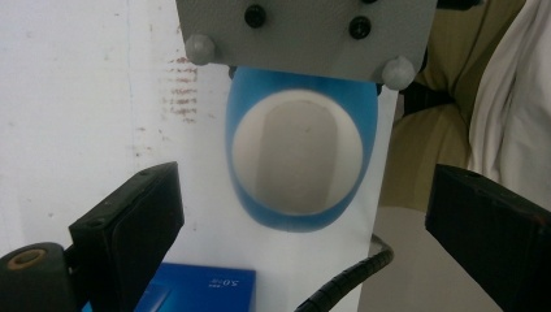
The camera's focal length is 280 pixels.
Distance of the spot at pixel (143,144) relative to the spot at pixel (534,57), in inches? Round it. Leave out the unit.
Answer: 18
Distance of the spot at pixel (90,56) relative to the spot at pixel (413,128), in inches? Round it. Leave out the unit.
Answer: 18
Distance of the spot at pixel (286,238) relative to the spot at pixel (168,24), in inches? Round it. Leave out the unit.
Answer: 11
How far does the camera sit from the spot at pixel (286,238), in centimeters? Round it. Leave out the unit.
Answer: 36
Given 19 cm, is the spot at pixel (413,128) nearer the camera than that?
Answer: no
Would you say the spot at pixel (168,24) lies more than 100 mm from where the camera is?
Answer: yes
